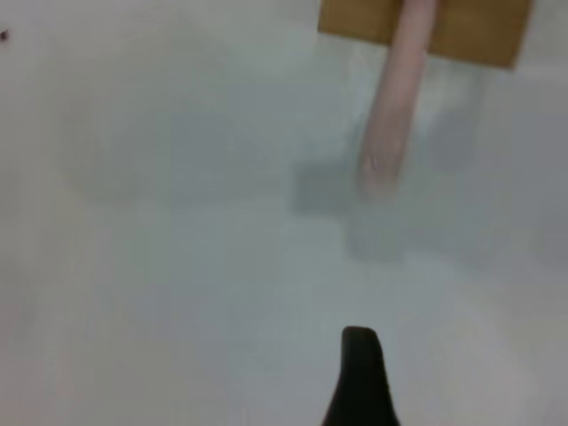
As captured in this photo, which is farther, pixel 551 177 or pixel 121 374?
pixel 121 374

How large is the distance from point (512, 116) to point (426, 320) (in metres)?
0.09

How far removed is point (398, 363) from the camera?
0.812 ft

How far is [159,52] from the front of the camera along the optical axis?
0.720 feet

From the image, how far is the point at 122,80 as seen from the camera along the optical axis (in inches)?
8.86

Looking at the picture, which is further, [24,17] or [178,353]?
[178,353]

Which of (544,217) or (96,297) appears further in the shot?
(96,297)

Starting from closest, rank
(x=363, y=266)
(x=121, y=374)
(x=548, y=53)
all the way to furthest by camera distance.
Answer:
(x=548, y=53) < (x=363, y=266) < (x=121, y=374)

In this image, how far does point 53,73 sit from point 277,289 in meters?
0.13

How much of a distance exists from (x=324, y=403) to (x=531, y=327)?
10.0 cm

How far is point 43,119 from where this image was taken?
23.5 centimetres

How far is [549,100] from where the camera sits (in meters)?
0.20

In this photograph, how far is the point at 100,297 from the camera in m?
0.26

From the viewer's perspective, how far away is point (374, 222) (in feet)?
0.75

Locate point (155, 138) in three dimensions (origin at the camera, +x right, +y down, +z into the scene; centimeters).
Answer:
(-5.3, -3.4, 23.0)

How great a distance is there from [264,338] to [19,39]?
0.550ft

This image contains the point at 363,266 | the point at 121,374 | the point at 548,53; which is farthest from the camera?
the point at 121,374

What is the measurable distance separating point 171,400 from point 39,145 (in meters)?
0.14

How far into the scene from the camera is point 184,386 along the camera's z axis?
0.883 ft

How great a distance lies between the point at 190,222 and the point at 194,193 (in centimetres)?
1.4

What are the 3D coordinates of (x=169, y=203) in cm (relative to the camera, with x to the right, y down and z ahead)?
(-4.9, -0.6, 23.9)

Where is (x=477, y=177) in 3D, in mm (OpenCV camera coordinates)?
(79, -16, 217)

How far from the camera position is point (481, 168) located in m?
0.21
